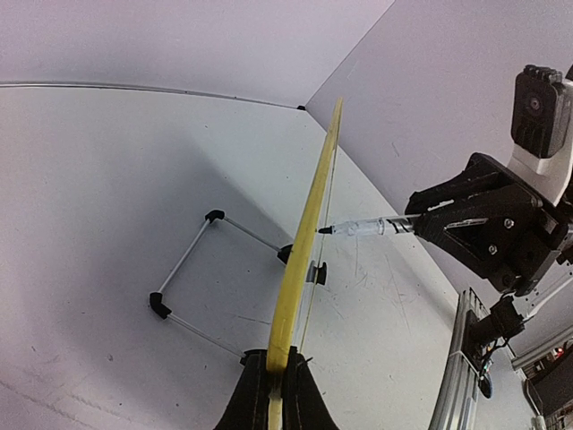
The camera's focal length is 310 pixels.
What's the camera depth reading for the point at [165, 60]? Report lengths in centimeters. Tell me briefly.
I'd say 49.3 cm.
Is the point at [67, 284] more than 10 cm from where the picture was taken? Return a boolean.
true
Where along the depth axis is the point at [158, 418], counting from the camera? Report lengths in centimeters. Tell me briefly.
About 18.9 cm.
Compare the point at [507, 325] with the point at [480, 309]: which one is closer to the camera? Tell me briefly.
The point at [507, 325] is the nearer one.
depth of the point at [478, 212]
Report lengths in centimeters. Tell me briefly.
Roughly 15.3 cm.
